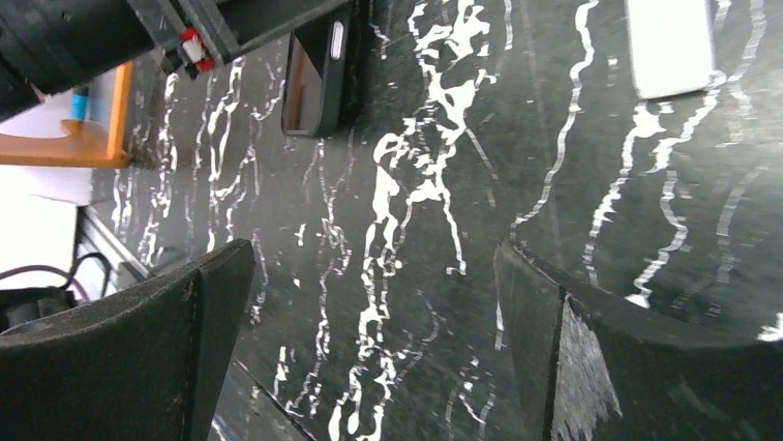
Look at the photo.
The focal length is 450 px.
Q1. Which way must you shift to be aligned with the phone at x=319, y=39: left or right?
A1. left

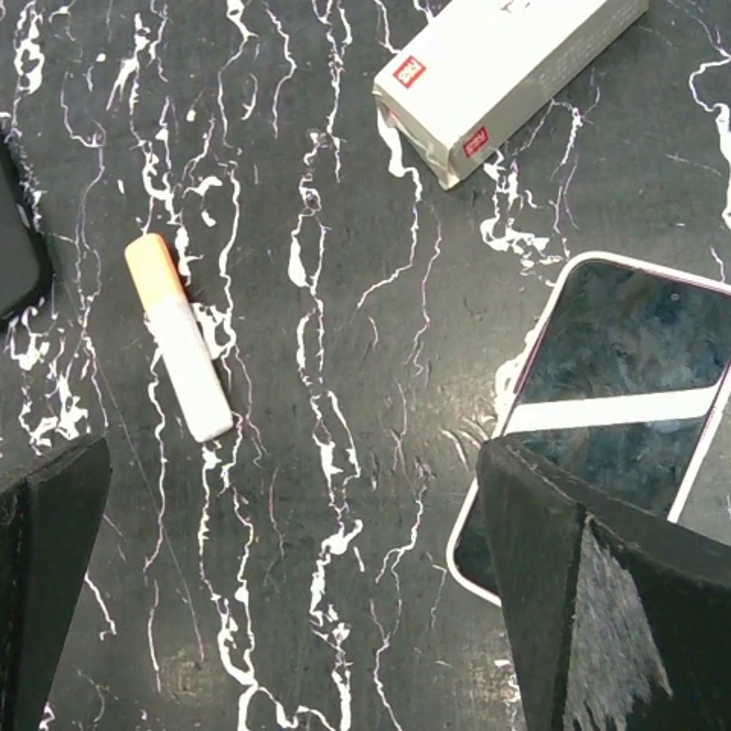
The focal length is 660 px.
Q2. Which way must you shift to be aligned with the phone at x=638, y=351: left or right?
A2. right

